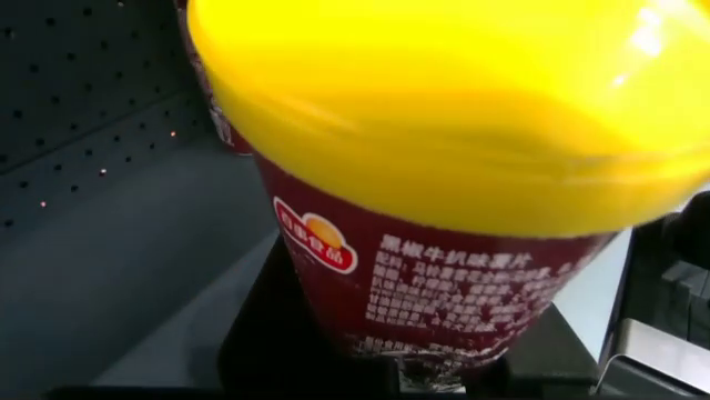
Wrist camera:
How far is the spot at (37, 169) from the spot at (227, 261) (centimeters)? About 16.2 centimeters
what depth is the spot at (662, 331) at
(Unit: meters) About 0.403 meters
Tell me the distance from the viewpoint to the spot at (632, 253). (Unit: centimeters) About 47.7 centimeters
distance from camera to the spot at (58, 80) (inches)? About 10.4 inches
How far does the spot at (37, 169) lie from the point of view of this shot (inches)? About 11.0 inches
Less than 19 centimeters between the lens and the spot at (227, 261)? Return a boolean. False
